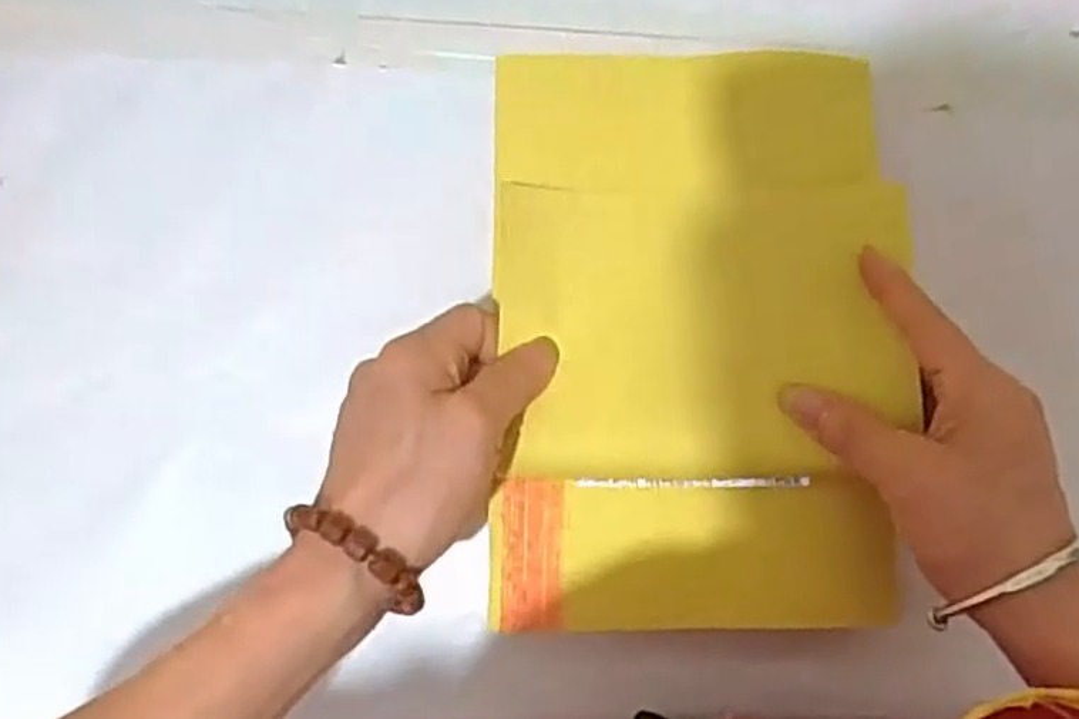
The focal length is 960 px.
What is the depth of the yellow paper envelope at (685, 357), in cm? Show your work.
Edge pixels: (704, 55), (704, 630)
Physical span ≈ 22.1 cm
Apparent span = 630 - 55 = 575 px
Depth = focal length * physical span / apparent span = 960 * 22.1 / 575 = 36.9 cm
